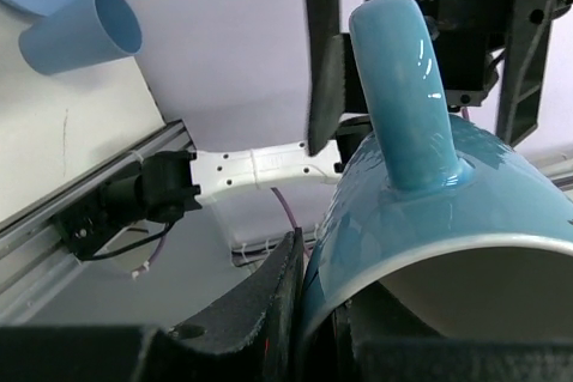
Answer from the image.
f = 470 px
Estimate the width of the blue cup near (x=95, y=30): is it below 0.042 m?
nope
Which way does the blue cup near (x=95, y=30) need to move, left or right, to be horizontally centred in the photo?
right
